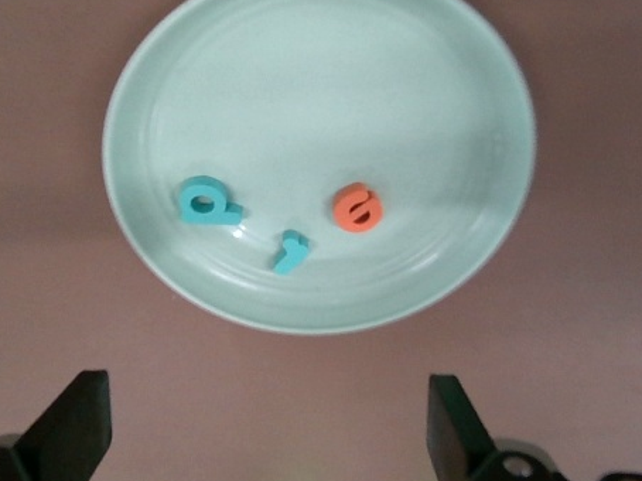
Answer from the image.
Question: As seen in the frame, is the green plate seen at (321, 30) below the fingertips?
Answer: No.

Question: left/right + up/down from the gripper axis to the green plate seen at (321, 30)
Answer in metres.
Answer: Right: 0.017 metres and up: 0.119 metres.

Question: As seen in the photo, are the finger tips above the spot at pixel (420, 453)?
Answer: Yes.

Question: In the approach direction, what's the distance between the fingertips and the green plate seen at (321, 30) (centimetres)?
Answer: About 8.8 centimetres.

